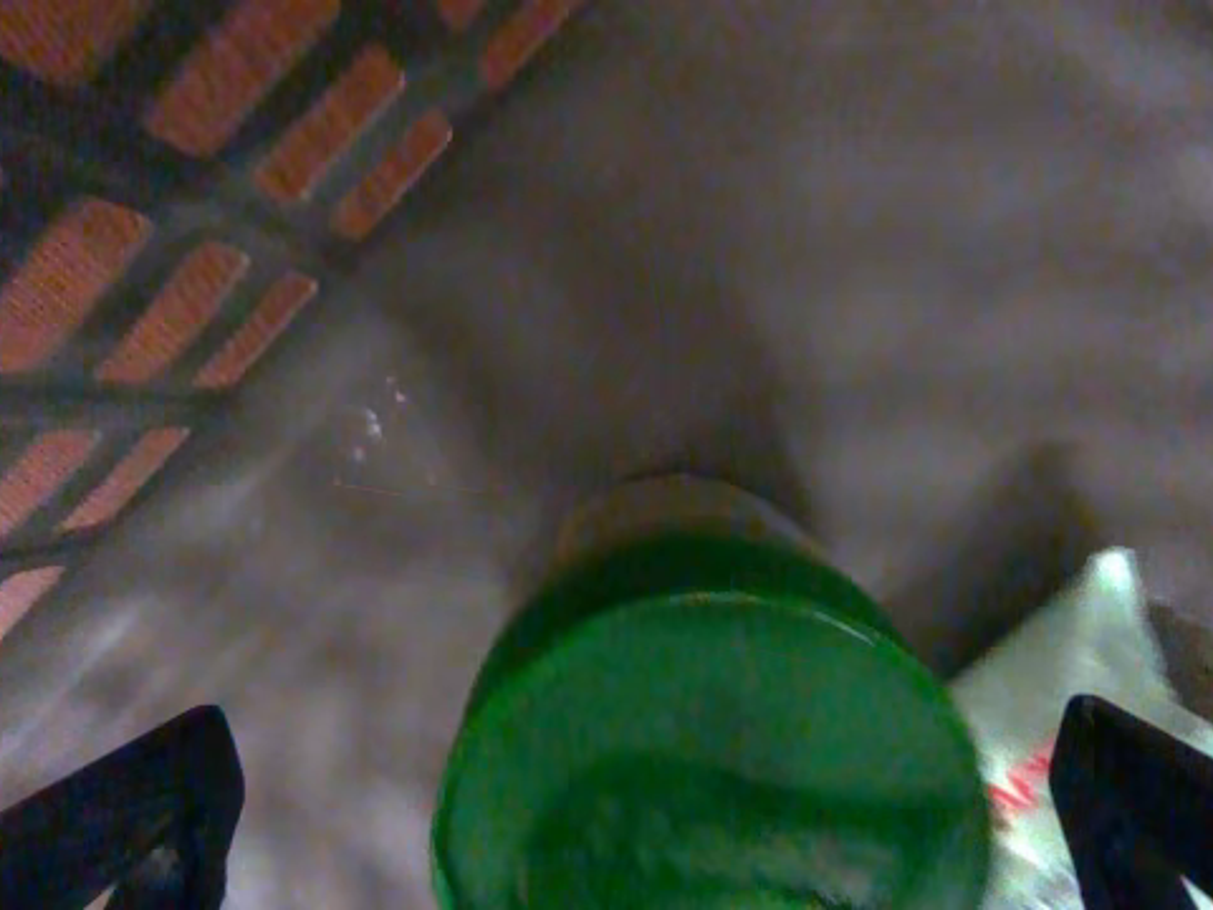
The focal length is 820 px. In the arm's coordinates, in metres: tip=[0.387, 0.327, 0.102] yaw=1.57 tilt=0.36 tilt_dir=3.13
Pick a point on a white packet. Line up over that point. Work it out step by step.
White packet: at (1080, 653)
Where the gripper would land: (643, 746)
Gap right in the image ~ 0.082 m
Gap up in the image ~ -0.008 m, ignoring height (the point only appears above the landing spot because of the viewpoint)
Image right, in the arm's axes = (cos(yaw), sin(yaw)) = (cos(1.57), sin(1.57)) = (0.001, 1.000)
Image up, in the arm's axes = (-sin(yaw), cos(yaw)) = (-1.000, 0.001)
Move = gap right * image right + gap up * image up = 0.082 * (0.001, 1.000) + (-0.008) * (-1.000, 0.001) = (0.008, 0.082) m
Goal = tip + move = (0.387, 0.327) + (0.008, 0.082) = (0.395, 0.409) m
Distance to move = sqrt(0.008**2 + 0.082**2) = 0.082 m
Already lined up (within 0.02 m)? 0.082 >= 0.02, so no
